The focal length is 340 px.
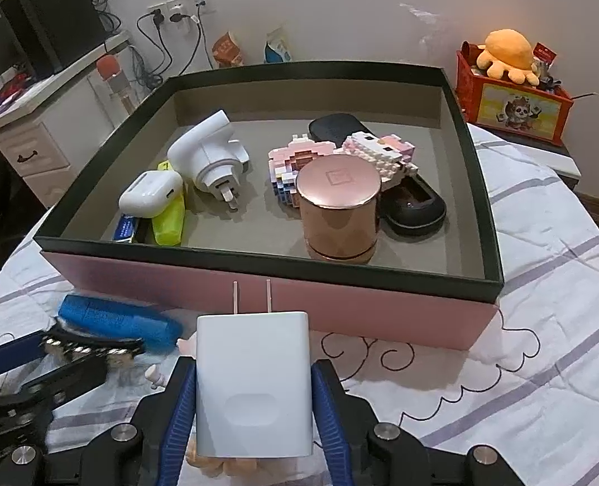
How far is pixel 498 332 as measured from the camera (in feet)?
0.556

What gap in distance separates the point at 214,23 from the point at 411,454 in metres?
1.252

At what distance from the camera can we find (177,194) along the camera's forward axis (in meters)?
0.237

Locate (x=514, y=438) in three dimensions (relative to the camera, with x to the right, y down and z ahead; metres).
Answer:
(0.115, 0.093, 0.129)

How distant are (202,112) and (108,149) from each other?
0.414 feet

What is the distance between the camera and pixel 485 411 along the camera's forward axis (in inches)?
5.62

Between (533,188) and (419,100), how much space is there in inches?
5.11

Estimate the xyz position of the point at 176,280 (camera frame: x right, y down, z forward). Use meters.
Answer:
(-0.067, 0.020, 0.178)

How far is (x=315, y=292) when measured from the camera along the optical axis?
0.156m

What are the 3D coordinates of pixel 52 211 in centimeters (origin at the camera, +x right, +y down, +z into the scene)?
(-17.7, -2.8, 20.3)

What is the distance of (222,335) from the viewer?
11.0cm

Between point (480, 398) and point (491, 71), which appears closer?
point (480, 398)

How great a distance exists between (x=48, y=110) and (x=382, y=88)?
0.952 meters

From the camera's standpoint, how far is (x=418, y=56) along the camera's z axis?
2.833 feet

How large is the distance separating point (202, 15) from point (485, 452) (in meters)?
1.272

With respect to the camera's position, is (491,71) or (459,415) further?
(491,71)

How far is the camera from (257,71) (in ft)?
1.018

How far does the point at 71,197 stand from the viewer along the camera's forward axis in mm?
221

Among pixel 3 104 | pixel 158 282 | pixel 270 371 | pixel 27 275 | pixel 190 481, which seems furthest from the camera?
pixel 3 104

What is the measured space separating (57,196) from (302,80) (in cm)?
107.7

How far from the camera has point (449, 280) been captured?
0.132m

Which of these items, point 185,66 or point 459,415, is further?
point 185,66

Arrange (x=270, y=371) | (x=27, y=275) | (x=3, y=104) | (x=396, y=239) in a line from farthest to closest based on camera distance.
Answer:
(x=3, y=104), (x=27, y=275), (x=396, y=239), (x=270, y=371)
